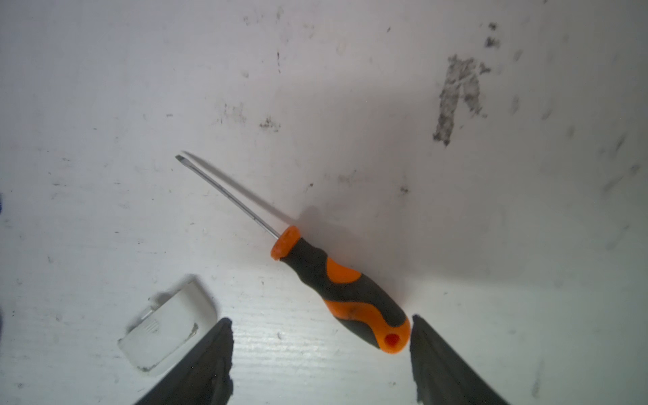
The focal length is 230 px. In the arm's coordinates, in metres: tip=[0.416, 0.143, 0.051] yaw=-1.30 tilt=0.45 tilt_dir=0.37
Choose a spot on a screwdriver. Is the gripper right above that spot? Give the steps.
Screwdriver: pixel (361, 305)
Spot straight below the gripper: (322, 305)
Error right in the image ≈ 0.019 m
Error up in the image ≈ 0.002 m
Image right, in the arm's axes = (cos(yaw), sin(yaw)) = (cos(-1.30), sin(-1.30)) = (0.267, -0.964)
Image up, in the arm's axes = (-sin(yaw), cos(yaw)) = (0.964, 0.267)
Move = error right × image right + error up × image up = 0.019 × (0.267, -0.964) + 0.002 × (0.964, 0.267) = (0.007, -0.018) m
Target = tip + move = (0.416, 0.143) + (0.007, -0.018) = (0.423, 0.125) m
Length of the move = √(0.007² + (-0.018)²) = 0.019 m
Lined up (within 0.02 m)? 0.019 < 0.02, so yes
